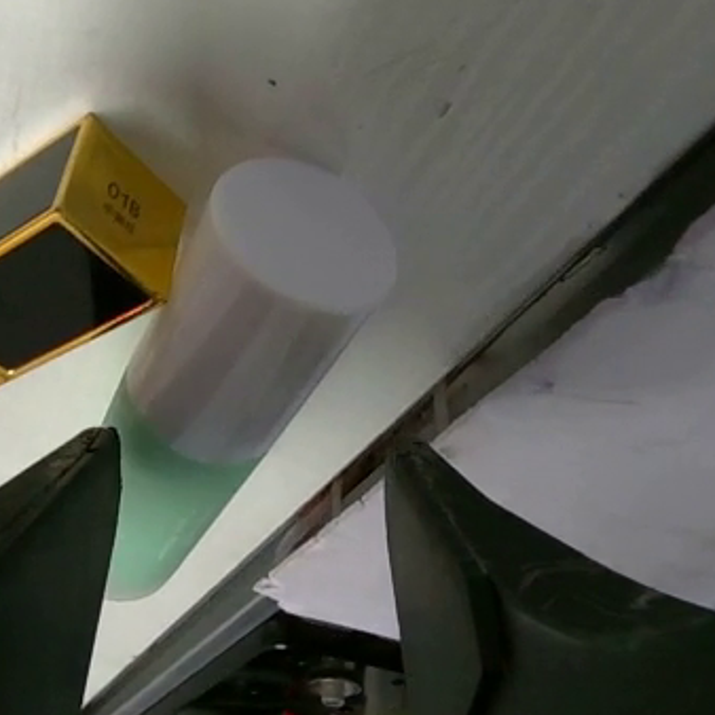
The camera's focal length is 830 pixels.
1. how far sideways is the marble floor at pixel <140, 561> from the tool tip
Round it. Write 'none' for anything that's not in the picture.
none
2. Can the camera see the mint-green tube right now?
Yes.
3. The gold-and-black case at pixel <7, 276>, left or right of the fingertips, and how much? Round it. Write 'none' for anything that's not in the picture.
Left: 4 cm.
